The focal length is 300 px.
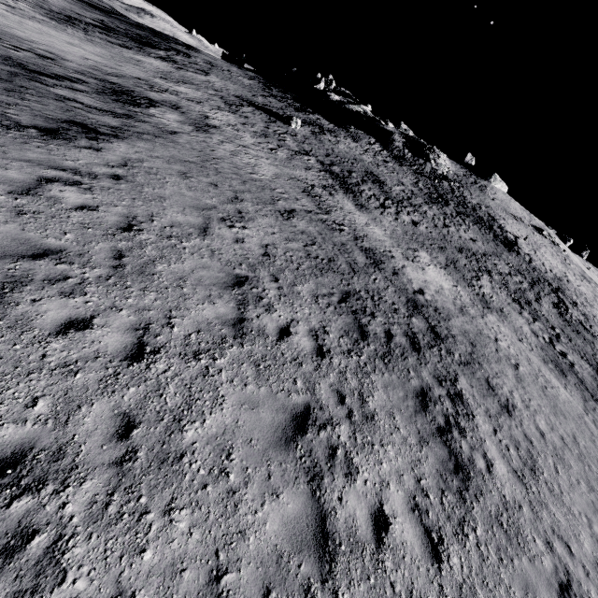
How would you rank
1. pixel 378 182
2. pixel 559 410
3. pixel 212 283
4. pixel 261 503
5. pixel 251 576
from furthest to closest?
pixel 378 182
pixel 559 410
pixel 212 283
pixel 261 503
pixel 251 576

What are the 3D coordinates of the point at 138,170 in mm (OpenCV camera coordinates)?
(-5552, -4451, 10359)

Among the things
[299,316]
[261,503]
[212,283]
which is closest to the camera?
[261,503]

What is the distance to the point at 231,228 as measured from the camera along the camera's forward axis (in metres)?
10.3

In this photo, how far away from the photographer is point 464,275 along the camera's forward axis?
835 inches

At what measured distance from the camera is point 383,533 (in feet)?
15.2

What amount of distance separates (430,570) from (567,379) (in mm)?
15549

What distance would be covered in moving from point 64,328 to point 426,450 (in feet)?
24.2

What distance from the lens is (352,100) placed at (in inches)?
2603

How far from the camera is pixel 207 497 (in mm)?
3861

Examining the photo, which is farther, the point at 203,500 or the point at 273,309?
the point at 273,309

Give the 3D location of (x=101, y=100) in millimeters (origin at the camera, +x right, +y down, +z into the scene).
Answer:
(-9537, -9582, 14430)

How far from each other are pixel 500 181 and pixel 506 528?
72.7 m

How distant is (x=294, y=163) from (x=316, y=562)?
24379mm

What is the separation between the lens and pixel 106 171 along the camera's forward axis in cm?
928

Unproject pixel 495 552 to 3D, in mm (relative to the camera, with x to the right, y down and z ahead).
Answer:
(3579, 4617, 5441)

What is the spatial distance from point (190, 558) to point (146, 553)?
47 cm

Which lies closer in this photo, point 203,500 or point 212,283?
point 203,500

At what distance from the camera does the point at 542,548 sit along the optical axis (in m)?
6.04

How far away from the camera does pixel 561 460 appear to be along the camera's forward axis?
901cm

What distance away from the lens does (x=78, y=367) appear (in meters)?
4.36

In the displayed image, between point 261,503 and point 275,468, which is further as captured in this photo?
point 275,468

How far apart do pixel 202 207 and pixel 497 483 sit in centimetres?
1141
